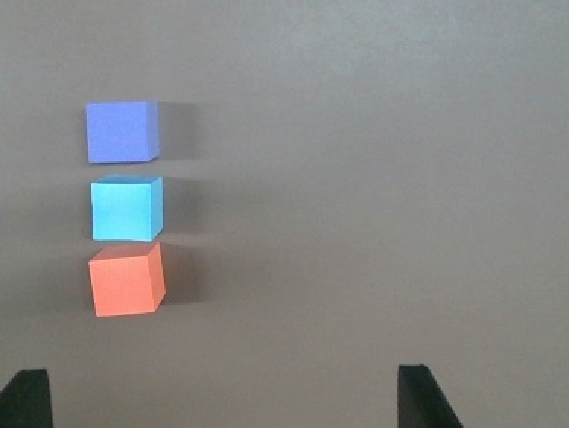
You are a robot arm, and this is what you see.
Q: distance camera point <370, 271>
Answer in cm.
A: Roughly 66.6 centimetres
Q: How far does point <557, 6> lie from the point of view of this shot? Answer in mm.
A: Roughly 602 millimetres
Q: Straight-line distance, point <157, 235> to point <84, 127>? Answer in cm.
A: Roughly 14.4 centimetres
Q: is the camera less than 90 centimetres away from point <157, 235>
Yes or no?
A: Yes
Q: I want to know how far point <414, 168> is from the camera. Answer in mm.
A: Roughly 640 millimetres
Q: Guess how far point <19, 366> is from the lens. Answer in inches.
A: Roughly 27.3 inches
